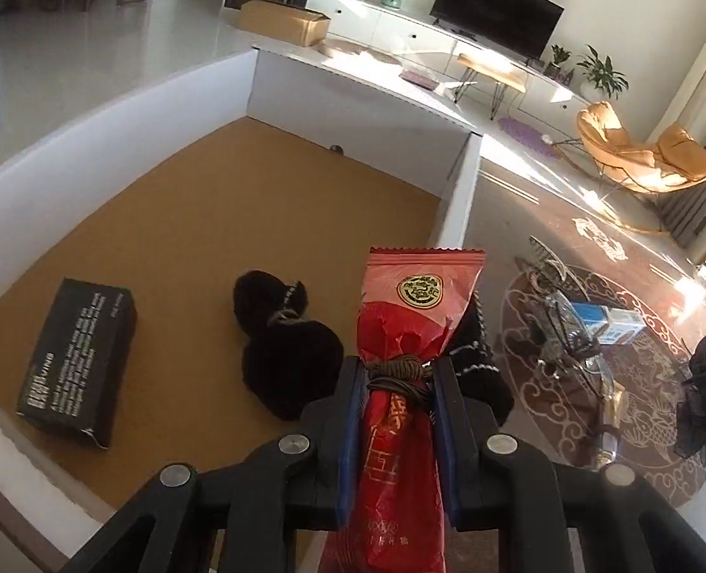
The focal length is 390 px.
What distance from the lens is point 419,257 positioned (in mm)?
130

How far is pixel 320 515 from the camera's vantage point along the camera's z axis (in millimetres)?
67

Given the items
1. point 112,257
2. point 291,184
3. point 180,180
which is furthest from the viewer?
point 291,184

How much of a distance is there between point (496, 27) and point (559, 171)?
4.035 ft

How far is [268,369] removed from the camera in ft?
0.78

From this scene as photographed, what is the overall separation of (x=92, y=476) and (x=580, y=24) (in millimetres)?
3196

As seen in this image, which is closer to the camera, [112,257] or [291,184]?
[112,257]

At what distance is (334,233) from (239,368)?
0.17 m

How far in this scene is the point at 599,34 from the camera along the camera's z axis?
1.97 m

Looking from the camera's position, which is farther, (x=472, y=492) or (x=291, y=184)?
(x=291, y=184)

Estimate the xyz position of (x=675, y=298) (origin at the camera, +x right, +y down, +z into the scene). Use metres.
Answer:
(0.548, 0.027, 0.506)

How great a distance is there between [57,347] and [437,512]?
231mm

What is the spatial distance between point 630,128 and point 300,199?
119.91 inches

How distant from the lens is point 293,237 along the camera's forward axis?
357 millimetres

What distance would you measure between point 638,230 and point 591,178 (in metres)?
0.45

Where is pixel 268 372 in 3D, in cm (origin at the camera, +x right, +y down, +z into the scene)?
(-5.3, 5.4, 23.8)

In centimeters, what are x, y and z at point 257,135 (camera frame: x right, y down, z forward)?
(-12.3, -18.6, 45.7)

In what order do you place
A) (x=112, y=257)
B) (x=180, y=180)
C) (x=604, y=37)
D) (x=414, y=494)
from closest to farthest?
(x=414, y=494) < (x=112, y=257) < (x=180, y=180) < (x=604, y=37)

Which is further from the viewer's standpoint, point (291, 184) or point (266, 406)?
point (291, 184)

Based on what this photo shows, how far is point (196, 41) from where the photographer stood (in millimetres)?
2152

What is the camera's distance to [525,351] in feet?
1.11

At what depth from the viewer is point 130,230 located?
0.31 metres

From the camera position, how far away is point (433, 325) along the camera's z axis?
115mm
